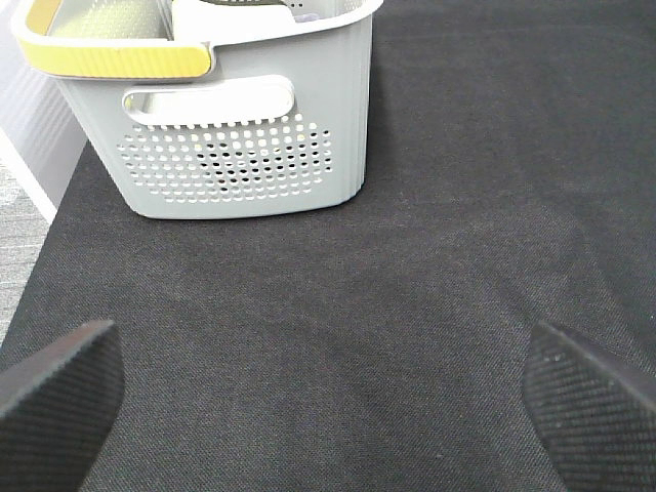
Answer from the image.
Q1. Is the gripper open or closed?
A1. Open

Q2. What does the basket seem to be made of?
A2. The basket seems to be made of plastic.

Q3. Point (49, 65) is it farther from camera than point (633, 56)?
A3. no

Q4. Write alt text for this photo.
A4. A light grey perforated basket with a yellow handle sits on a black cloth, with two ribbed gripper fingers in the foreground.

Q5. For this image, determine the depth of point (104, 424). Give it in inches. Number only.
A5. 4.3

Q6. Pick the farther one: point (322, 283) or the yellow handle at (114, 55).
A6. point (322, 283)

